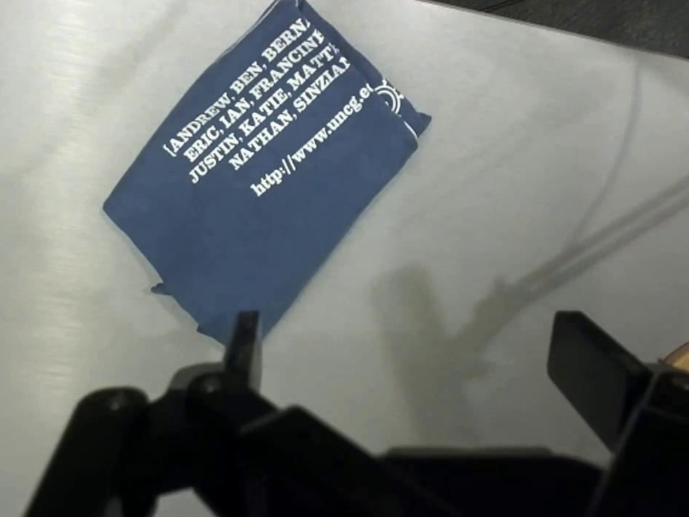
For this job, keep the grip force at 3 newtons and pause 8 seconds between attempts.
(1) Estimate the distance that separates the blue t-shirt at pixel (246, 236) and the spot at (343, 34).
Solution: 190 mm
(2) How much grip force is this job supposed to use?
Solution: 3 newtons
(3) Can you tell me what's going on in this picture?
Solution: A folded blue piece of fabric printed with white names and a web address lies on a pale surface, with black gripper parts along the bottom.
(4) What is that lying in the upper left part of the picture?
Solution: Folded blue fabric with white lettering
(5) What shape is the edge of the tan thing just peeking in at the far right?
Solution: Curved
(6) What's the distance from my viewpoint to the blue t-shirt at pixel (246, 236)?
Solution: 467 mm
